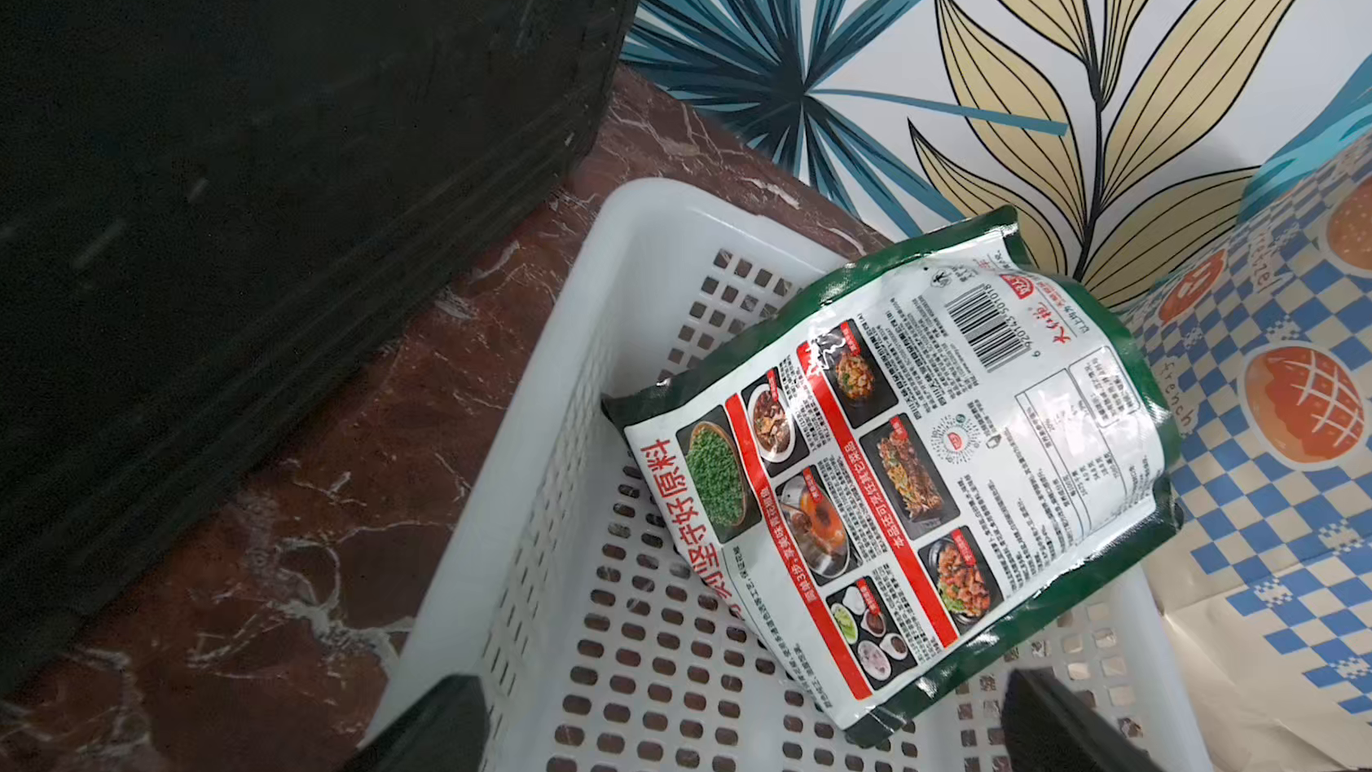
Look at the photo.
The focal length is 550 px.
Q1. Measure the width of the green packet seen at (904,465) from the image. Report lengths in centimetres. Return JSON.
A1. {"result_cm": 20.0}

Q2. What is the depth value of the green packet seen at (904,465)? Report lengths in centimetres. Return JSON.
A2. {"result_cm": 23.0}

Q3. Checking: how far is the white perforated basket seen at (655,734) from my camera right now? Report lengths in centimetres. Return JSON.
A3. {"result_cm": 21.3}

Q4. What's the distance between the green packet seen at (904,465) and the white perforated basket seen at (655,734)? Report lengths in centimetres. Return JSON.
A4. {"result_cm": 14.1}

